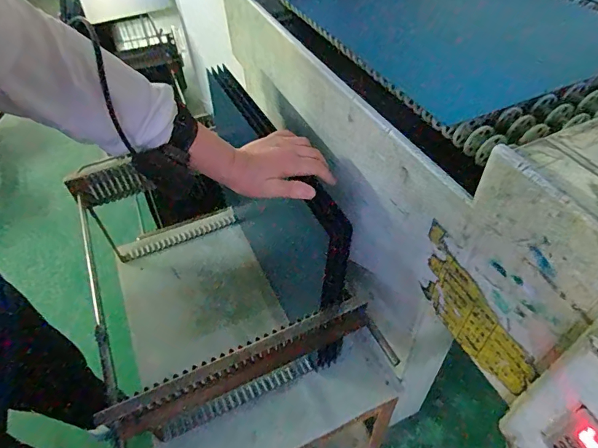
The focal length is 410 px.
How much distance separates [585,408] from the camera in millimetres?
312

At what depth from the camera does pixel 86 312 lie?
5.266 feet

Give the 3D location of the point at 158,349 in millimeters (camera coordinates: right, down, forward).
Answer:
(-300, 268, 863)

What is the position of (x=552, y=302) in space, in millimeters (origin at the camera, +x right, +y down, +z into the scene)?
(209, 64, 333)

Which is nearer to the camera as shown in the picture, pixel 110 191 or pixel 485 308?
pixel 485 308

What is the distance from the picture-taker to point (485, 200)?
36.7cm

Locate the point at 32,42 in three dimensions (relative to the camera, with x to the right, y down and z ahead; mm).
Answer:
(-219, -150, 334)

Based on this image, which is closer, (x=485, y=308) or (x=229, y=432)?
(x=485, y=308)

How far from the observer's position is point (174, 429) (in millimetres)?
721

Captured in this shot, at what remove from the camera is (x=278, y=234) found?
1.010 meters

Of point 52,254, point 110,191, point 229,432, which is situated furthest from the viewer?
point 52,254

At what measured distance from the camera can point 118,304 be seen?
2.981 ft

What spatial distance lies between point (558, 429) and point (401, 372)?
0.433 m

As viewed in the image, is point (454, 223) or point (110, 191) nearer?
point (454, 223)

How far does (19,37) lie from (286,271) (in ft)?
2.359

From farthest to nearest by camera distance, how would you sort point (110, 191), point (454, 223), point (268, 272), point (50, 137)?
point (50, 137), point (268, 272), point (110, 191), point (454, 223)

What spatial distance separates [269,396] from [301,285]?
26.5 centimetres

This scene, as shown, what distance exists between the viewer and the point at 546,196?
0.998 ft

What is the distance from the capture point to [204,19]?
159.0cm

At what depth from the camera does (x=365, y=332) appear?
2.695 ft

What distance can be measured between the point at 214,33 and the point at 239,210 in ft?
3.095

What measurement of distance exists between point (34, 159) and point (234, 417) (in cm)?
181.3

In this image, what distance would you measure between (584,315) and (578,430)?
9.5 centimetres
